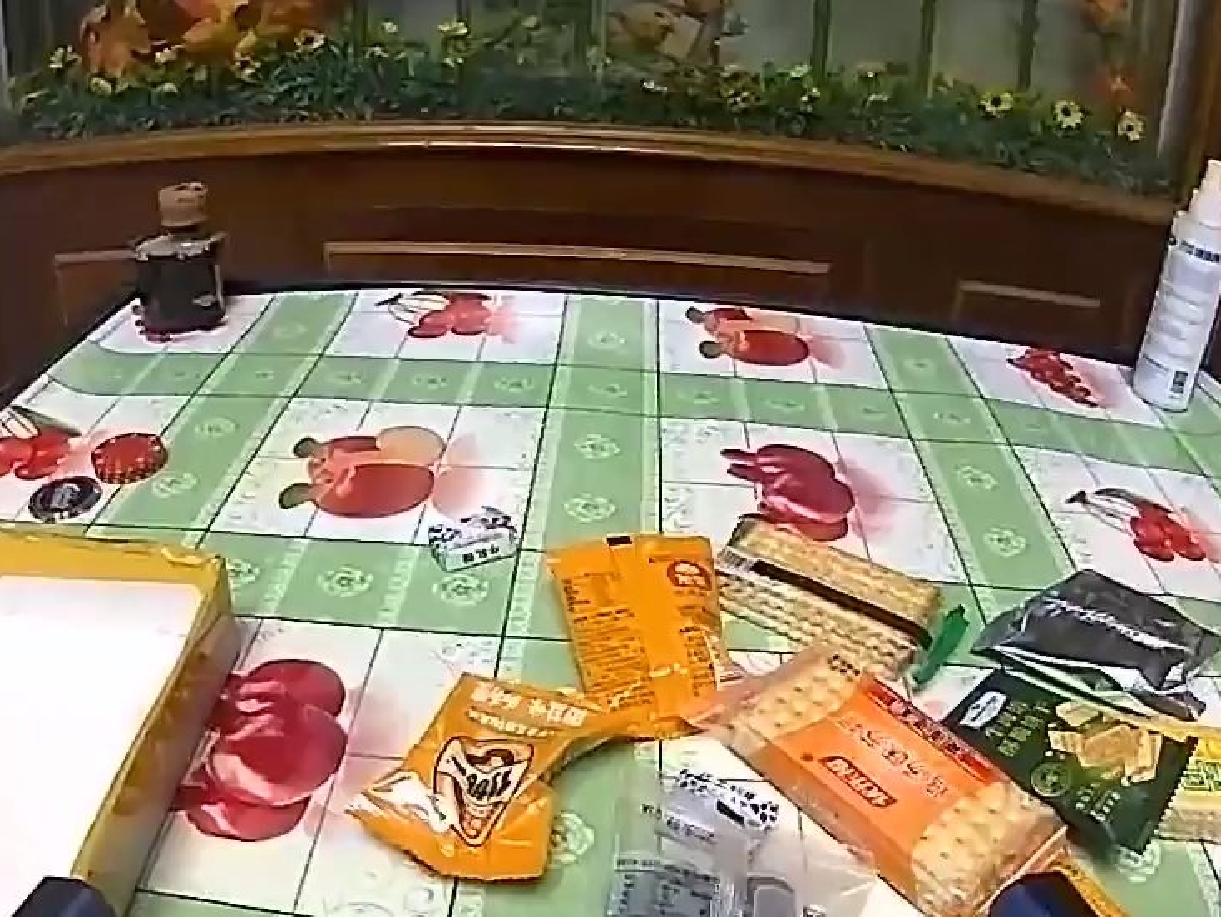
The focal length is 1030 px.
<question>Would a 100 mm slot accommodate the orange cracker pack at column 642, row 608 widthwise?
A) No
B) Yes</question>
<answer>B)</answer>
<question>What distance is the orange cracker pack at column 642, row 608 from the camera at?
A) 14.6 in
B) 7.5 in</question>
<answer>A)</answer>
